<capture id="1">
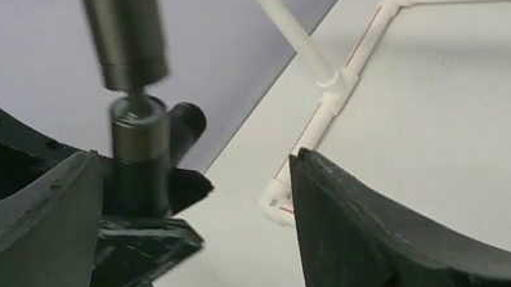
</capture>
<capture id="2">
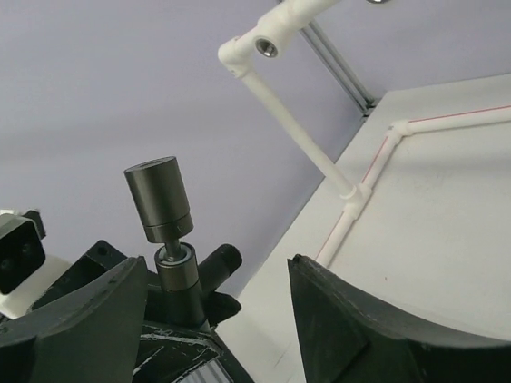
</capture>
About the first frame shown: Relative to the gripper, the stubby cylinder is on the left.
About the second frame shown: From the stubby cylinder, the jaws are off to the right as seen in the photo.
